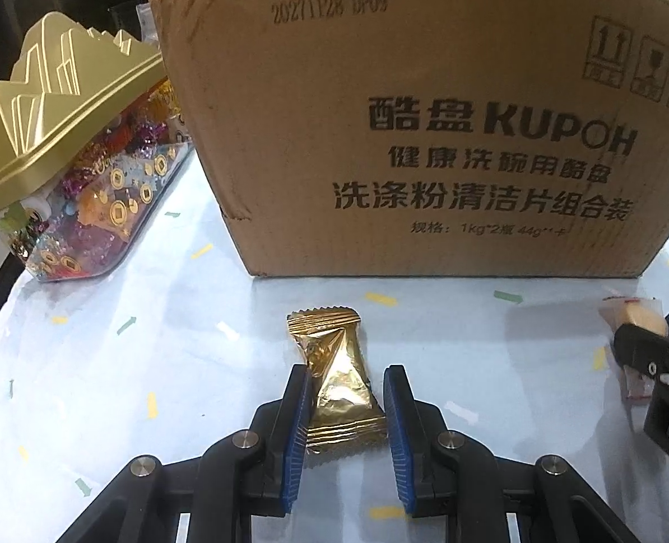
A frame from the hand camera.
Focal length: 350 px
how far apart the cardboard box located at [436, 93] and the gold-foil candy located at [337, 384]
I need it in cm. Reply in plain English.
Best guess: 10.2 cm.

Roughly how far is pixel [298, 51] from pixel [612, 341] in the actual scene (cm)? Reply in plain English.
They're about 18.3 cm apart.

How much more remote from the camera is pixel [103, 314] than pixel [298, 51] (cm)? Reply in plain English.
Estimated 9.3 cm.

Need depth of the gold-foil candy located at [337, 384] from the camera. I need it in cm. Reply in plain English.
Approximately 11.6 cm.

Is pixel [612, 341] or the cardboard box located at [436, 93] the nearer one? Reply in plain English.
The cardboard box located at [436, 93] is nearer the lens.

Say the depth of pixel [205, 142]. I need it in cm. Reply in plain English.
Somewhere near 11.6 cm.

